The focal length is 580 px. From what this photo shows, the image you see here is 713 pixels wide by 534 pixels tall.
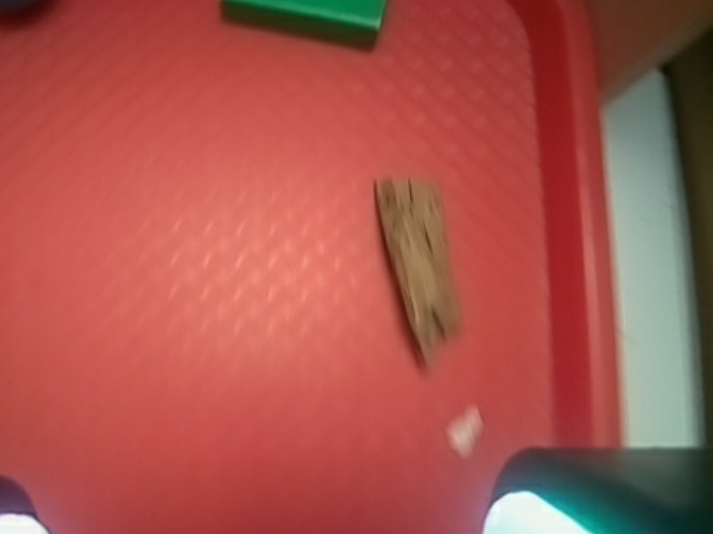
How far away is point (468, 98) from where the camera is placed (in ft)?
0.750

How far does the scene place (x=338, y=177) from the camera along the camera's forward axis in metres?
0.215

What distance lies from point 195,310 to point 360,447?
0.074m

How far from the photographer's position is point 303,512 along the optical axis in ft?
0.627

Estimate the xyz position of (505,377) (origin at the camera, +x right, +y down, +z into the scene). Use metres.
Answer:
(0.052, 0.038, 0.211)

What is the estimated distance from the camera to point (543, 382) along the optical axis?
212 mm

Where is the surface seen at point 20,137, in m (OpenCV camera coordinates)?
(-0.124, -0.050, 0.199)

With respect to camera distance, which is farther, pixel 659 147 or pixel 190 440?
pixel 659 147

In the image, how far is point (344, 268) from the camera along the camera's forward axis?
20.9 cm

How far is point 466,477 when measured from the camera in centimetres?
20.2

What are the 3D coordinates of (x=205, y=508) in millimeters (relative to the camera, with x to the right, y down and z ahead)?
(-50, 82, 186)

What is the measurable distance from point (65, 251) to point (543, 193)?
0.176 meters

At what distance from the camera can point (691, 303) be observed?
23.3 cm

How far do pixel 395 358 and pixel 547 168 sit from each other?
8.9cm

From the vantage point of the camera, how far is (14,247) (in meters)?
0.192

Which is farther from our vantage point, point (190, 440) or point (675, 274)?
point (675, 274)

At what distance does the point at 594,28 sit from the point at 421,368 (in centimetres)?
13.7

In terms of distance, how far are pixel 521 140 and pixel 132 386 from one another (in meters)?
0.168

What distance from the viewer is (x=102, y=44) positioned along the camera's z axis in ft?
0.692

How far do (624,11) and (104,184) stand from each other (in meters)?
0.190
